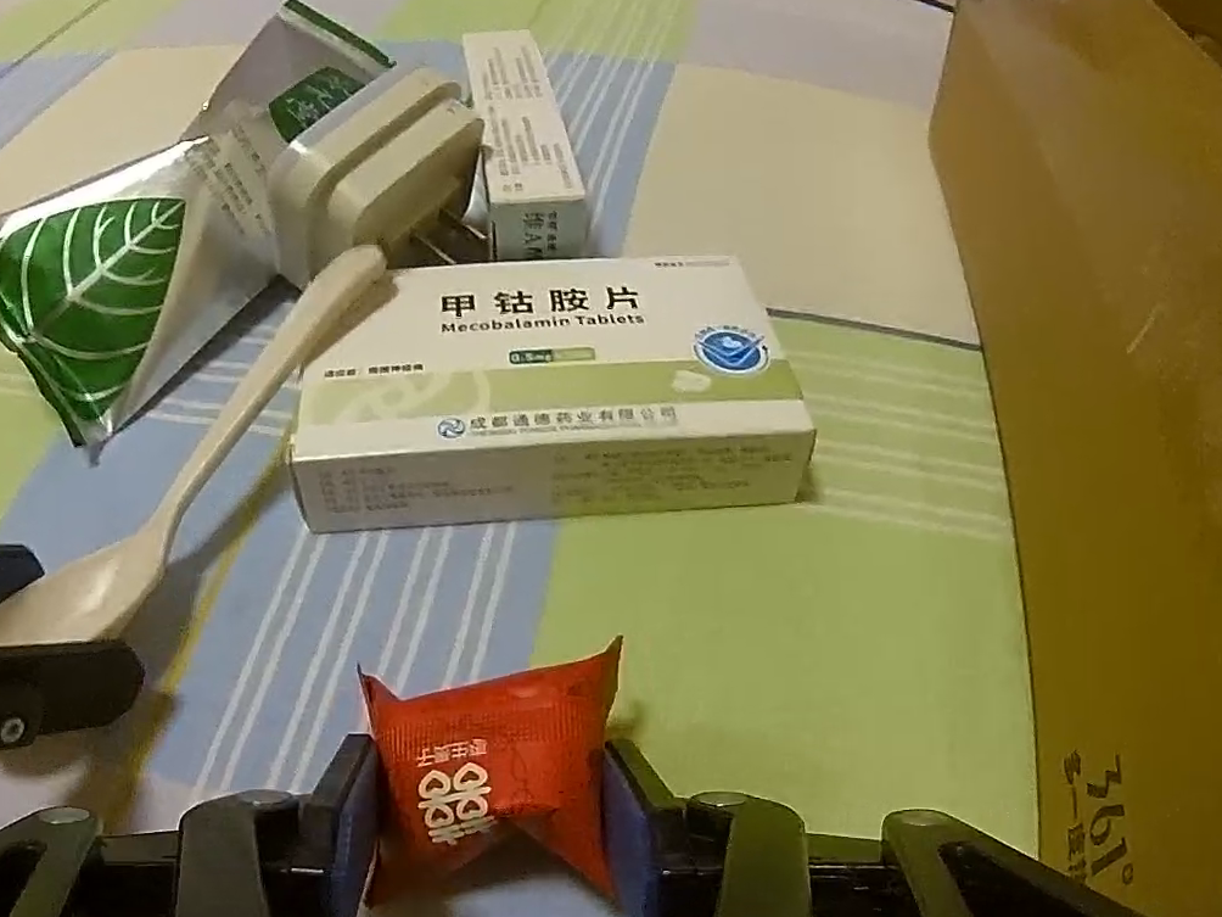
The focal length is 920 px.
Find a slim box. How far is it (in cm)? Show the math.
Pixel: (554, 389)
Edges: (299, 404), (794, 373)
Size in the image = √((794 - 299)² + (404 - 373)²) = 496 px
Actual size ≈ 11.8 cm
Depth = focal length × actual size / size in the image = 920 × 11.8 / 496 = 21.9 cm
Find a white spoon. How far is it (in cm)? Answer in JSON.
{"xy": [95, 592], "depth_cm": 17.9}
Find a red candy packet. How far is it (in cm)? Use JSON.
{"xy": [506, 751], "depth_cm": 13.2}
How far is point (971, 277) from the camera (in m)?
0.259
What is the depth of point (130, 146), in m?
0.339
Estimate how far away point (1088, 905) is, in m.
0.066
